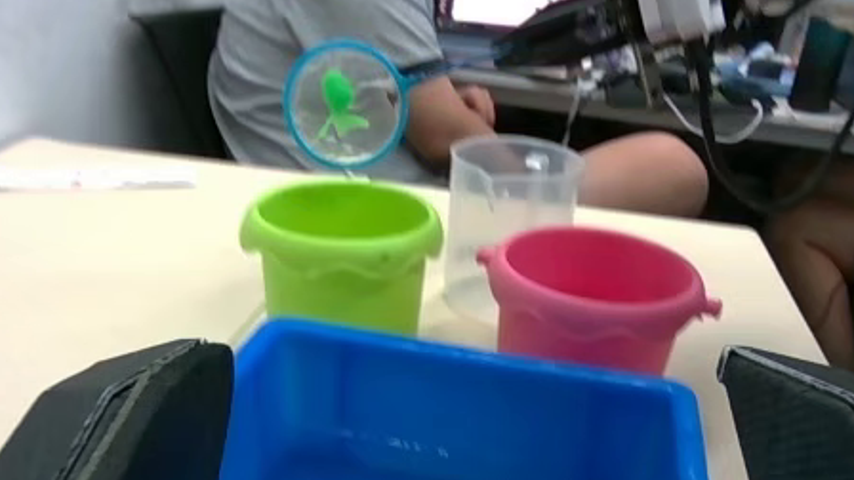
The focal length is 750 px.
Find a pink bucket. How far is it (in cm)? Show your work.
Location: (570, 311)
Endpoints: (491, 281), (715, 316)
Span in pixels = √((715 - 491)² + (316 - 281)²) = 227 px
Physical span ≈ 11.9 cm
Distance from the camera = focal length · physical span / span in pixels = 750 · 11.9 / 227 = 39.3 cm
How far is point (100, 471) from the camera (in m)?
0.064
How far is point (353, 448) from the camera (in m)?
0.359
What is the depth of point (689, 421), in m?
0.300
